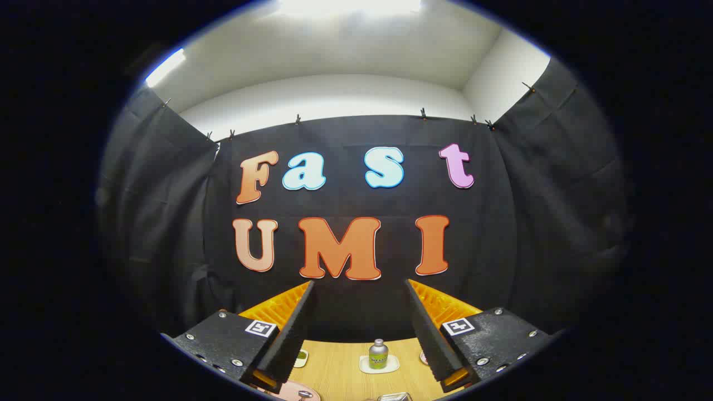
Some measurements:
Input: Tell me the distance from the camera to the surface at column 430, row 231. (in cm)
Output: 75.6 centimeters
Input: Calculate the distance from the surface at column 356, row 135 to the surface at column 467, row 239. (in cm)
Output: 83.0 centimeters
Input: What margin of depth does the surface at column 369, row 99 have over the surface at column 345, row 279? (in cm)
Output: 112.9 centimeters
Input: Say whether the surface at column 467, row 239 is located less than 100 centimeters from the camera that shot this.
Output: Yes
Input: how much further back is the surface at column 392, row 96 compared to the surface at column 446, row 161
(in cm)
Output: 104.5 centimeters
